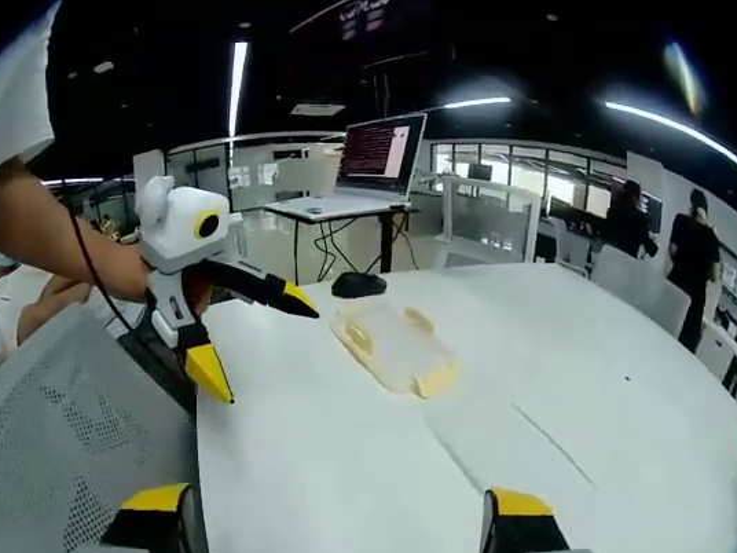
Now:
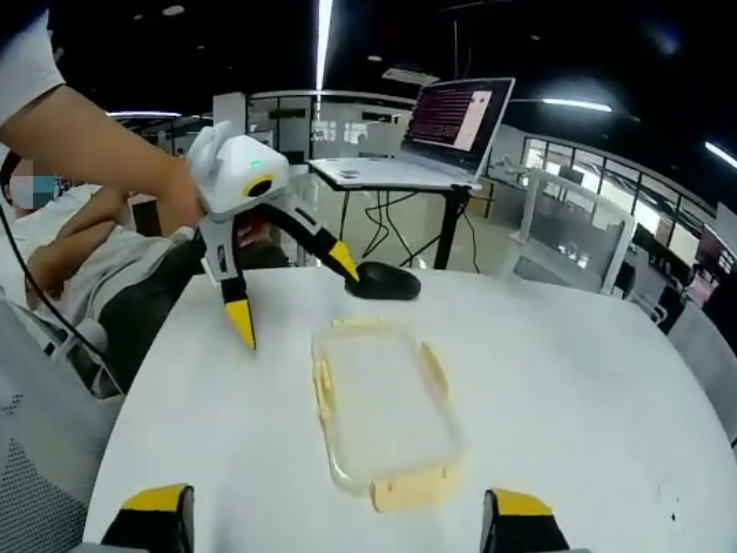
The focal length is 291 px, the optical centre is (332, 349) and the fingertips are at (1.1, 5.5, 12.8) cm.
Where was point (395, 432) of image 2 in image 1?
[410, 358]
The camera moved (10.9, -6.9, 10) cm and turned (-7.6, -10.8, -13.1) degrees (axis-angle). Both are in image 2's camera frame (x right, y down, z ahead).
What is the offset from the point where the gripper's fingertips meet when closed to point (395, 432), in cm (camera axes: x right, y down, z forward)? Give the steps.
Match in image 1: (410, 358)
Lens distortion: small
Corrected for the turn = (410, 358) rotated by (7.6, 10.8, 13.1) degrees = (472, 344)
Shift in y = 344 - 432 = -88 px
Pixels from centre = 344 - 349 = -5 px
Depth = (focal length · move down - pixels from centre · move ahead) / shift = (291 · (-6.9) - (-5) · 10) / (-88) = (-2007.9 - (-50)) / (-88) = -1957.9 / (-88) = 22.2 cm
Right of the camera ≈ 5.0 cm
Down from the camera ≈ 6.7 cm
Offset = (right, down, depth) - fingertips = (5.0, 6.7, 22.2) - (1.1, 5.5, 12.8) = (3.9, 1.2, 9.4) cm
If I closed now, would that point be between the fingertips? no
